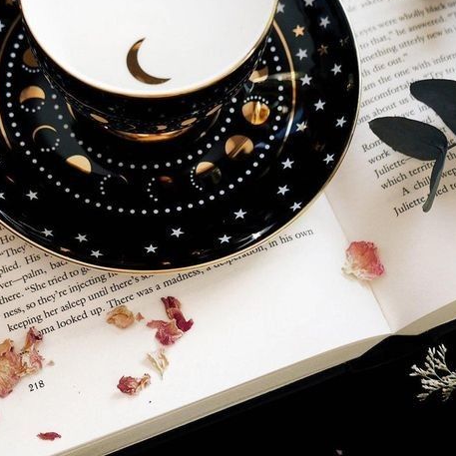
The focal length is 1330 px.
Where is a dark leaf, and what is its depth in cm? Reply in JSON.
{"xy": [410, 137], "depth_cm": 46.4}
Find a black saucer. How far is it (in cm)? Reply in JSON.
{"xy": [127, 176], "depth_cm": 46.4}
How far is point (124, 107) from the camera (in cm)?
42.4
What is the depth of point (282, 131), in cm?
46.8
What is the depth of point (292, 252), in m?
0.463
